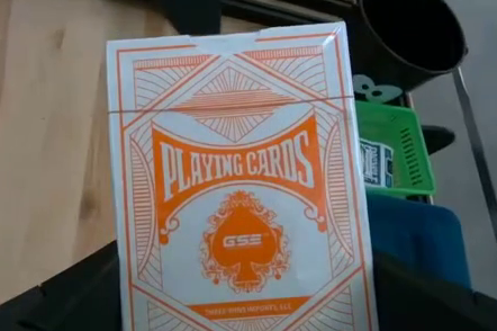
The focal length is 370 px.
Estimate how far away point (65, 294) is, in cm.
7.1
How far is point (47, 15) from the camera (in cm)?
41.4
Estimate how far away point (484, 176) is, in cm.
183.3
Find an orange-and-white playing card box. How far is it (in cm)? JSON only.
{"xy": [243, 229], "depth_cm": 9.0}
